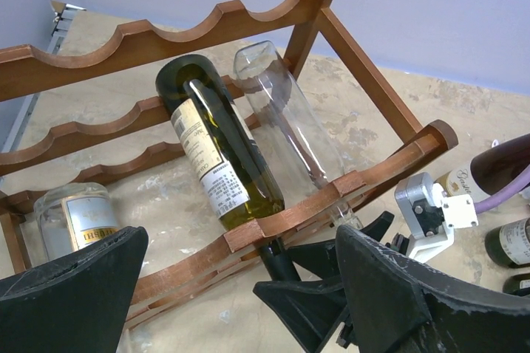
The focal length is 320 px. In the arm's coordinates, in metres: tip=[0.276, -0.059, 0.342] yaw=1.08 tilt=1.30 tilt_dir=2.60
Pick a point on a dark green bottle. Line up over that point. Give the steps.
Dark green bottle: pixel (236, 179)
Going straight down, the gripper lands at: (221, 266)
Offset right in the picture: about 0.015 m
Offset up in the picture: about 0.094 m
Picture right, in the arm's axes = (cos(yaw), sin(yaw)) = (cos(1.08), sin(1.08)) = (0.471, 0.882)
Picture up, in the arm's axes = (-sin(yaw), cos(yaw)) = (-0.882, 0.471)
Move = offset right * picture right + offset up * picture up = 0.015 * (0.471, 0.882) + 0.094 * (-0.882, 0.471) = (-0.076, 0.058) m
Target = tip + move = (0.276, -0.059) + (-0.076, 0.058) = (0.200, -0.001) m
Distance to move = sqrt((-0.076)^2 + 0.058^2) = 0.096 m
Lined up before moving (within 0.02 m)? 0.096 >= 0.02, so no
